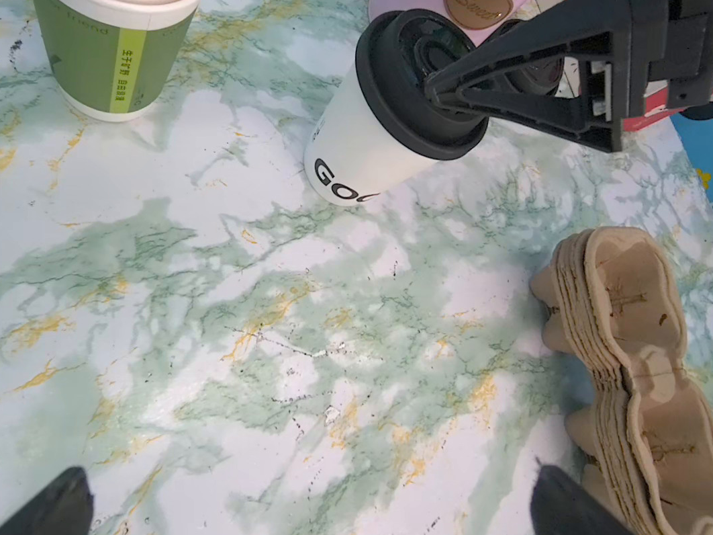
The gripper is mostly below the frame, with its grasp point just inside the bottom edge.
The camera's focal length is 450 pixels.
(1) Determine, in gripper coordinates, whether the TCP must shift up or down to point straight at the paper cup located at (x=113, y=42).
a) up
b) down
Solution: a
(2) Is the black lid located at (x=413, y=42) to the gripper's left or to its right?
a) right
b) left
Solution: a
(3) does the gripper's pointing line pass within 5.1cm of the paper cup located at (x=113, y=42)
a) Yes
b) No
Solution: b
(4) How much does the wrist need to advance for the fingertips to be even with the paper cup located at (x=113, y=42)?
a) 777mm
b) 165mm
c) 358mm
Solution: b
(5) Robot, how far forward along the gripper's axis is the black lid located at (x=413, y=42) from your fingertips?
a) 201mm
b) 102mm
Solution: a
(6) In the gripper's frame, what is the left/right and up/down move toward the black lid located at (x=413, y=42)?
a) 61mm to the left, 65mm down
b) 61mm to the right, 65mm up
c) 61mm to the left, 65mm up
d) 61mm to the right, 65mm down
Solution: b
